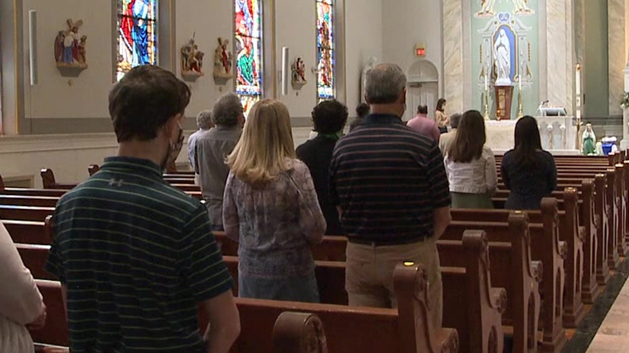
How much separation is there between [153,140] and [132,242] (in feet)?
0.85

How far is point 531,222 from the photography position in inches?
247

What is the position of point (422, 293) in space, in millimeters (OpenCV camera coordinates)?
(409, 441, 3408)

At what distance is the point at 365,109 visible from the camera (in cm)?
736

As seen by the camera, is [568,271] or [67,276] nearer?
[67,276]

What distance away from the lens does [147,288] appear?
222 centimetres

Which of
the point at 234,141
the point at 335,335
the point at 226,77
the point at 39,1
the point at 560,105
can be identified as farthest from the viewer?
the point at 560,105

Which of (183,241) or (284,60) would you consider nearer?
(183,241)

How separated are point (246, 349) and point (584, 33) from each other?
19.7 metres

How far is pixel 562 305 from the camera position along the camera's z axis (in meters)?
6.53

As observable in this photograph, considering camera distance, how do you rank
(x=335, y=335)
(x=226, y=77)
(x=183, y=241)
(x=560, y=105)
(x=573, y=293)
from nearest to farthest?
(x=183, y=241) < (x=335, y=335) < (x=573, y=293) < (x=226, y=77) < (x=560, y=105)

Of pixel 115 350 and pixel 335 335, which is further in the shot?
pixel 335 335

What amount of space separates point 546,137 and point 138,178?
1792 cm

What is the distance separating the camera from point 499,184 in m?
10.2

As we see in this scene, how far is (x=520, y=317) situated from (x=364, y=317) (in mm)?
1969

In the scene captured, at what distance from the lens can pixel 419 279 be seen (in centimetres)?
334

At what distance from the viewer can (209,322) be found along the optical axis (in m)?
2.28

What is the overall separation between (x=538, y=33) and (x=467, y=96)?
6.84 feet

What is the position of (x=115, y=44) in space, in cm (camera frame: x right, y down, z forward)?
(-269, -179, 1257)

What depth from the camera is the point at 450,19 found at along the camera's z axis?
66.9ft

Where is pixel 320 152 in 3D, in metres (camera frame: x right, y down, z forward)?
(0.03, -0.12, 4.83)

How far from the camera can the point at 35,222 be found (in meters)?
6.21

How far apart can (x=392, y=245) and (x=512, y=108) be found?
1684 centimetres
